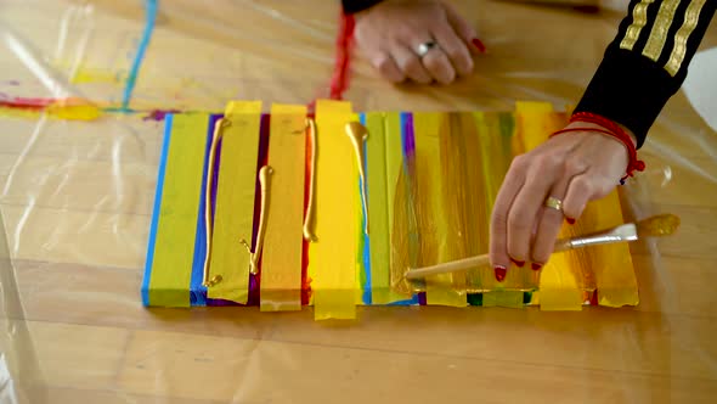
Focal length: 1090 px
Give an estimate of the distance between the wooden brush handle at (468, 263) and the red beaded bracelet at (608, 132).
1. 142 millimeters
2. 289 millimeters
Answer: 1
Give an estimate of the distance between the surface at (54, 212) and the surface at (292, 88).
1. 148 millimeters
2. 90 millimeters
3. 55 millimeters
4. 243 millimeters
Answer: 4
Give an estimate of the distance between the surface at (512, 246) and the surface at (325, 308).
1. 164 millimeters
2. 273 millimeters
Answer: 1
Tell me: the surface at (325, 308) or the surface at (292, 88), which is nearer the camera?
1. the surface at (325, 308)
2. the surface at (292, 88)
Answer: 1
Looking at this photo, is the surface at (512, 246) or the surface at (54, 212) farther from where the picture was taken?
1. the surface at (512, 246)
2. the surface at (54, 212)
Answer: 2
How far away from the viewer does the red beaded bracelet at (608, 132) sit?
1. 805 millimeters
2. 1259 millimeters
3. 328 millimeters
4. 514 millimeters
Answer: 1
